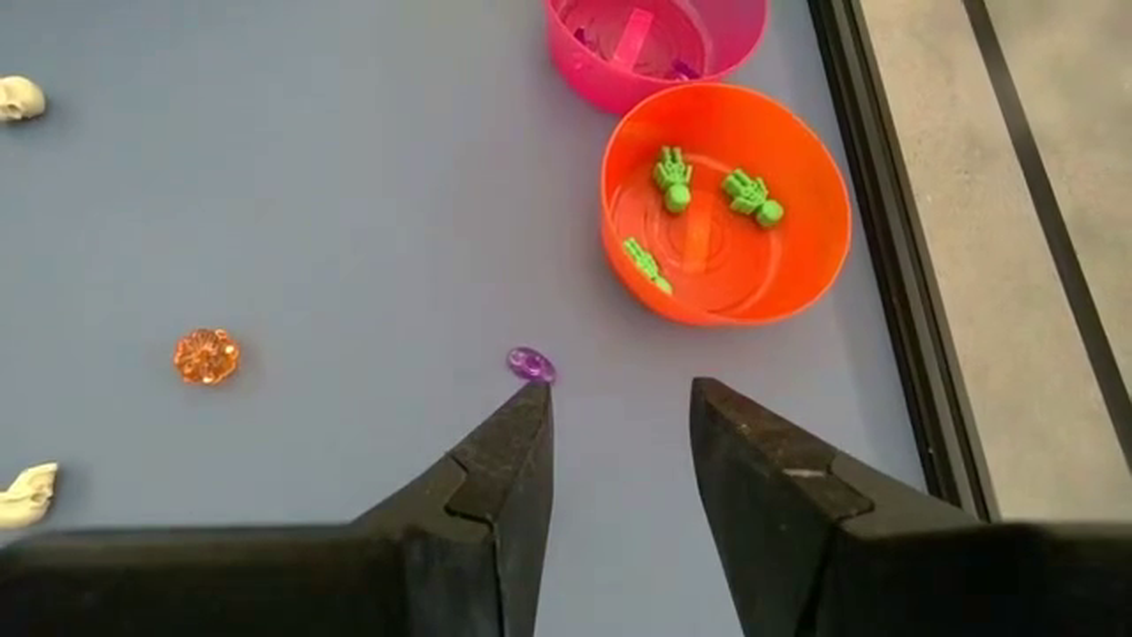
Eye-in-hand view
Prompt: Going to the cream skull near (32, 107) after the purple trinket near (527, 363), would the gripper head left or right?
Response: left

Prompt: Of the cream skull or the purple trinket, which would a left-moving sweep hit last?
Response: the cream skull

